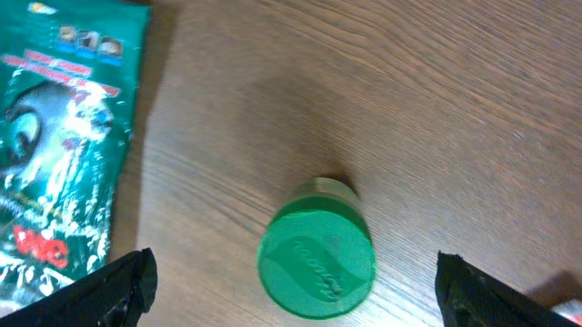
Q1. Distance of point [206, 49] from the lens?
a: 6.2 cm b: 9.7 cm c: 15.1 cm d: 23.5 cm
A1. d

Q2. What's the distance from my viewpoint to point [117, 63]?
a: 22.4 cm b: 37.3 cm
A2. a

Q3. How far does the camera sit from point [492, 164]?
a: 21.7 cm b: 38.8 cm
A3. a

Q4. Find the depth of point [281, 158].
a: 72.0 cm b: 41.5 cm c: 23.9 cm
A4. c

Q5. Compute the depth of point [234, 209] in camera coordinates.
a: 10.1 cm b: 16.0 cm c: 39.7 cm d: 25.2 cm
A5. d

Q6. How far off is point [309, 225] from whoever took this picture?
a: 15.6 cm b: 7.6 cm c: 10.9 cm
A6. a

Q7. Please tell me the depth of point [461, 86] as seen from the camera.
a: 10.5 cm b: 21.2 cm
A7. b

